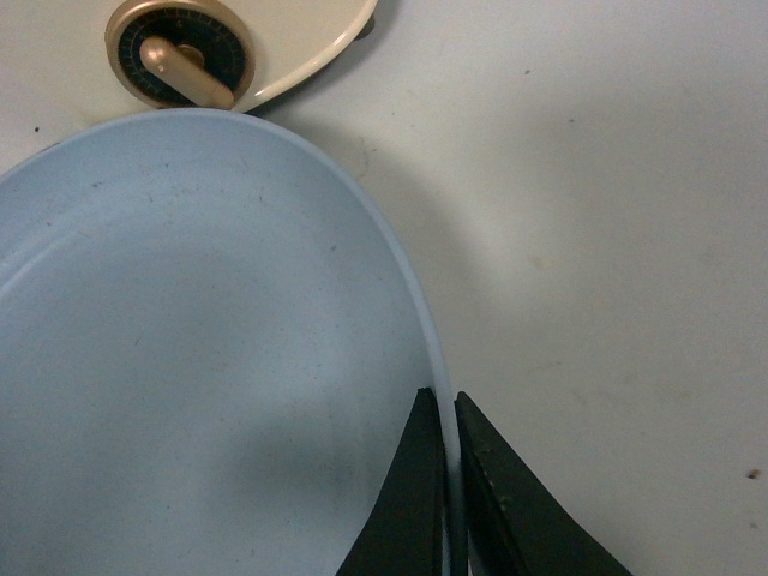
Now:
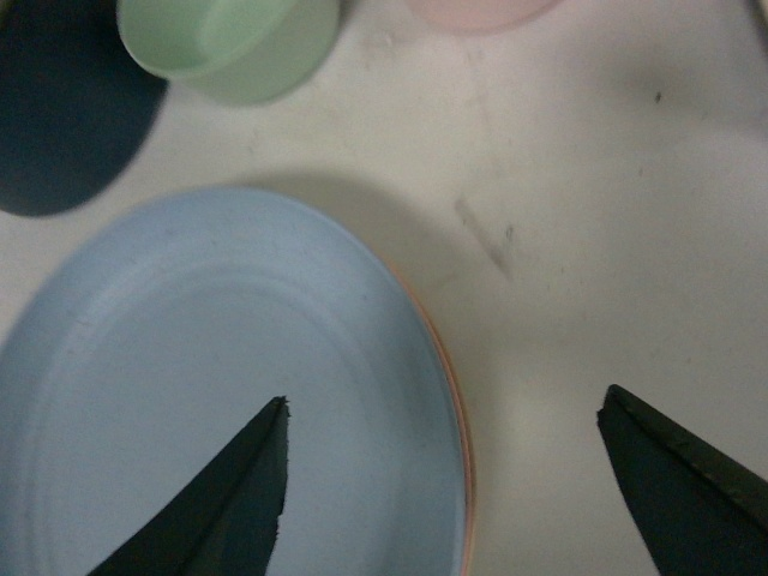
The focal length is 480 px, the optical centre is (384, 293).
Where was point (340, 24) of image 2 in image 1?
out of view
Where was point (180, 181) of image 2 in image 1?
out of view
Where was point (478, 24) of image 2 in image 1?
out of view
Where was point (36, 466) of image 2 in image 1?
out of view
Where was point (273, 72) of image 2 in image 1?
out of view
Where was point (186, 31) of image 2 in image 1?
out of view
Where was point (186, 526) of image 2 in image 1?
on the gripper
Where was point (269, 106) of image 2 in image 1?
out of view
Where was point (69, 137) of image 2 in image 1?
out of view
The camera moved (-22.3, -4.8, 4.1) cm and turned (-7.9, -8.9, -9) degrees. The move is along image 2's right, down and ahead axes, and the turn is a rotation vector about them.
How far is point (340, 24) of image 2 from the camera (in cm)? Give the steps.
In image 1: out of view, so can't triangulate
Estimated depth ~ 24.9 cm
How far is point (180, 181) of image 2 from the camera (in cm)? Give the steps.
In image 1: out of view, so can't triangulate
Estimated depth ~ 26.7 cm
